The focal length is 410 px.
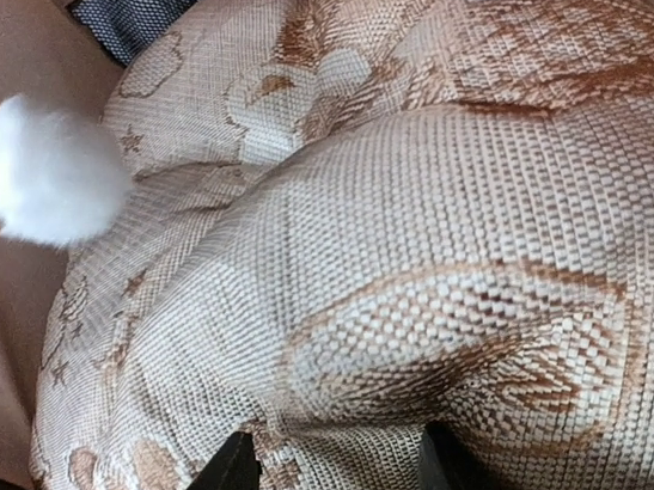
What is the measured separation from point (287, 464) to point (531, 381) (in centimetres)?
5.9

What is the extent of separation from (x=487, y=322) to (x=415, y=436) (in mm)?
34

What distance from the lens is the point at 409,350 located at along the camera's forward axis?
77mm

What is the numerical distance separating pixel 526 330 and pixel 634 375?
0.067 feet

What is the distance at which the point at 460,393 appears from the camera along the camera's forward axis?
0.240 feet

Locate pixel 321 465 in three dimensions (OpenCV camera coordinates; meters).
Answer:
(-0.002, 0.051, 0.085)

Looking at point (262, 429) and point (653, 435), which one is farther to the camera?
point (262, 429)

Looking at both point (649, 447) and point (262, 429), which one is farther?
point (262, 429)

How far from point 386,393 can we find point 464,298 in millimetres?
26

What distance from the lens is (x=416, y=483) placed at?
0.273 feet

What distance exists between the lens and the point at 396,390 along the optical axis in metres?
0.079

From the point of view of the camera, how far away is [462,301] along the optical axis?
0.227ft

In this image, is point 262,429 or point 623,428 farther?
point 262,429

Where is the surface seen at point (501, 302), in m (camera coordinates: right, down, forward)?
(0.030, 0.010, 0.065)

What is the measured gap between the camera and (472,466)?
7.2 centimetres

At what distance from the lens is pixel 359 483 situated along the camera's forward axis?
0.083 metres

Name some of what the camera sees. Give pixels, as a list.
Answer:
- patterned cream-and-brown cushion (427, 256)

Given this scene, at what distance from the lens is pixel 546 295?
60mm
